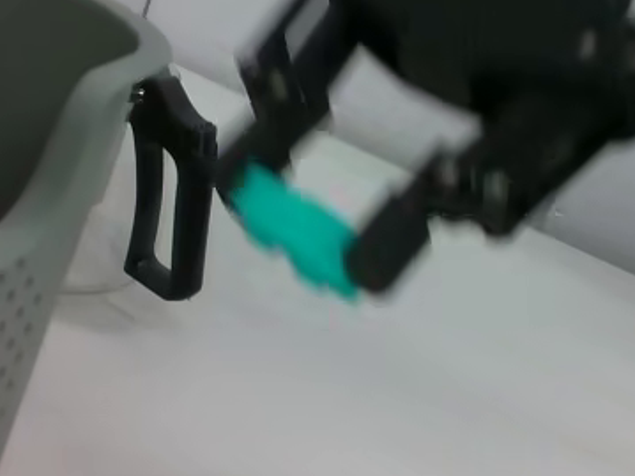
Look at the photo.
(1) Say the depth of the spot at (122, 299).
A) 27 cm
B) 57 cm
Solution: B
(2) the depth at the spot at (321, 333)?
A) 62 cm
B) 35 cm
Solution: A
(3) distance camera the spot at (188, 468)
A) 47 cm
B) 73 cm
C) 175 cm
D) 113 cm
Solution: A
